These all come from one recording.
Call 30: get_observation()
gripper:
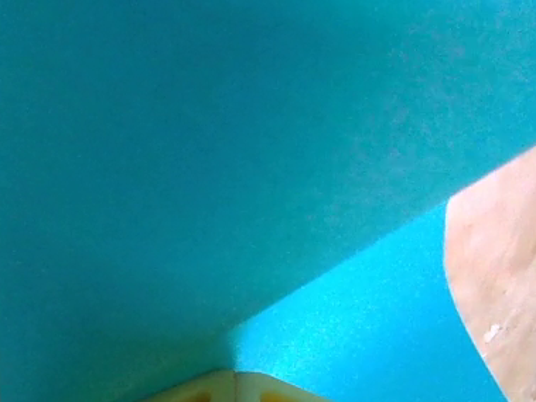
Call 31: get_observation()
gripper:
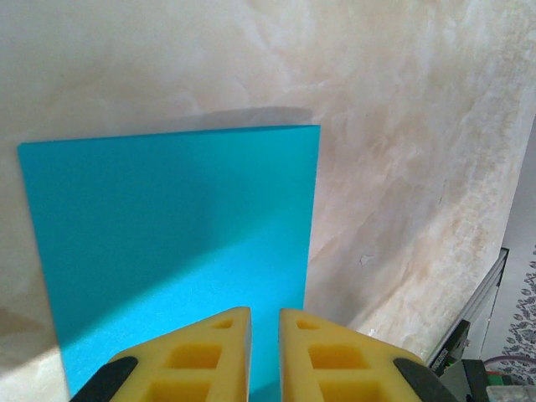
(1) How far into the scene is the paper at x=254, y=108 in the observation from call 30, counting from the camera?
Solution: It's roughly 77 millimeters from the lens.
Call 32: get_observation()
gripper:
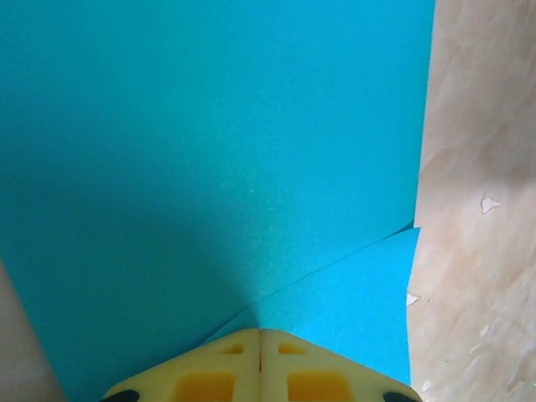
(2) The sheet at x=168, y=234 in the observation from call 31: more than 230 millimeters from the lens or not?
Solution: No
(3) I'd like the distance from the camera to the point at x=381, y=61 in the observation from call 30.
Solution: I'd estimate 94 millimeters.
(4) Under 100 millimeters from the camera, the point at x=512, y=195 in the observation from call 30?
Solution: No
